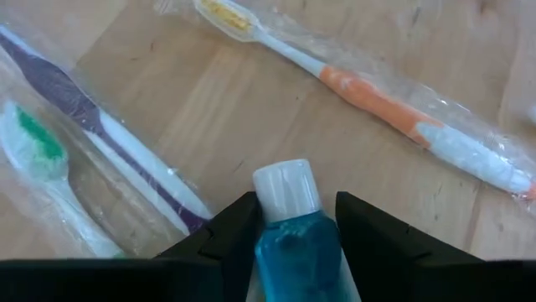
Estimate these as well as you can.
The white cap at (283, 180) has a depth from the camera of 95mm.
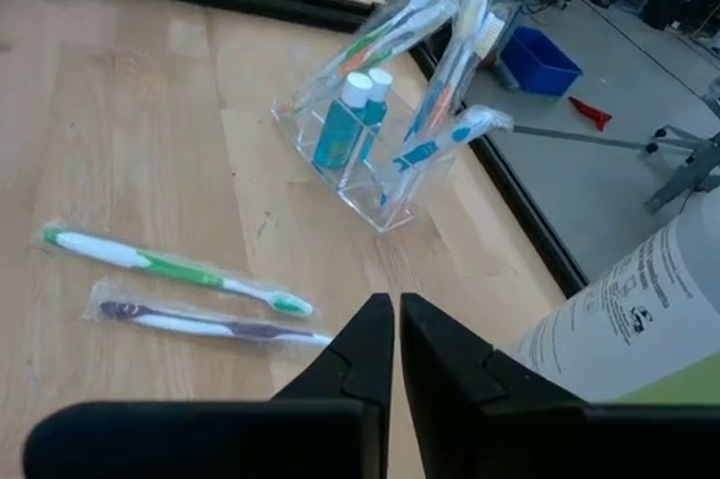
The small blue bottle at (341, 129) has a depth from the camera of 384mm.
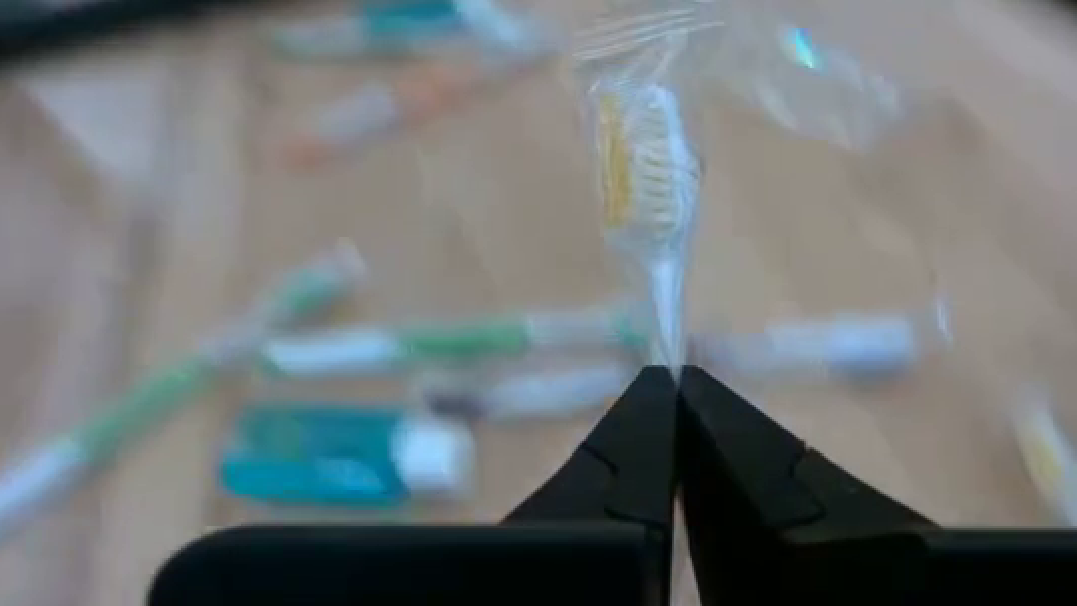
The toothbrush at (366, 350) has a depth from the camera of 287mm.
